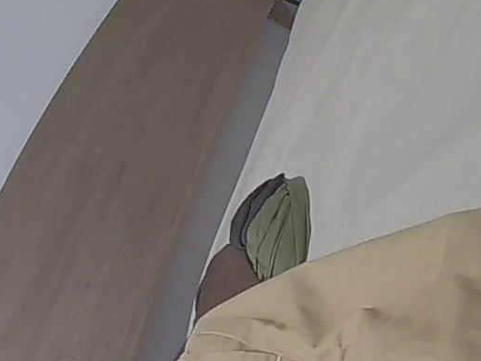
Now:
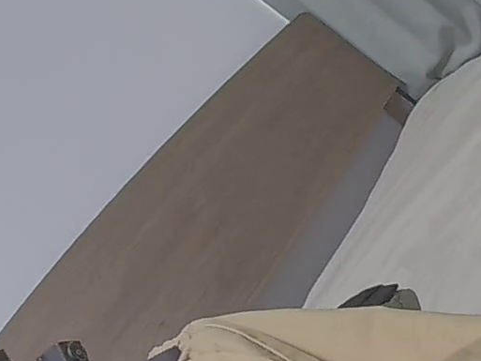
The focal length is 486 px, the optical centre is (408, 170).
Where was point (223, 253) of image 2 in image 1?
[132, 198]
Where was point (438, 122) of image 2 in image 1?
[317, 12]
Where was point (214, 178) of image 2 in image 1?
[106, 126]
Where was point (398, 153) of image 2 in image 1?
[289, 56]
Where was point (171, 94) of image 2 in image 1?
[47, 55]
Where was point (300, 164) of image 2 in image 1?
[192, 91]
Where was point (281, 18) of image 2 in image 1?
out of view
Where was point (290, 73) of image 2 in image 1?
[163, 3]
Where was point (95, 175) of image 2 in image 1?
out of view
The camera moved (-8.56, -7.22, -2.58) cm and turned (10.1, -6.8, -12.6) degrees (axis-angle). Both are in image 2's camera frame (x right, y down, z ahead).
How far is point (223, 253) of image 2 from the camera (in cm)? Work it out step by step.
Same point in image 1: (132, 198)
Lens distortion: too large to triangulate
Depth by eye ≈ 106.1 cm
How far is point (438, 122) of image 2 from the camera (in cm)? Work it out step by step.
Same point in image 1: (317, 12)
Lens distortion: too large to triangulate
Depth by eye ≈ 118.4 cm
